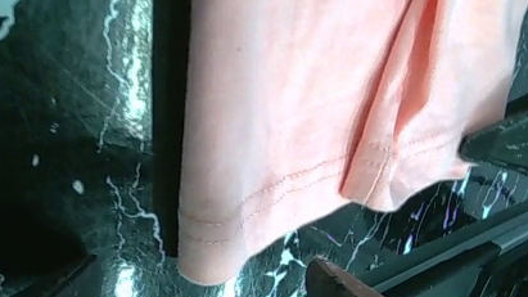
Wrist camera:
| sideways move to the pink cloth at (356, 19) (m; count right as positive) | 0.053 |
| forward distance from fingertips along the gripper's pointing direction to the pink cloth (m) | 0.077 |
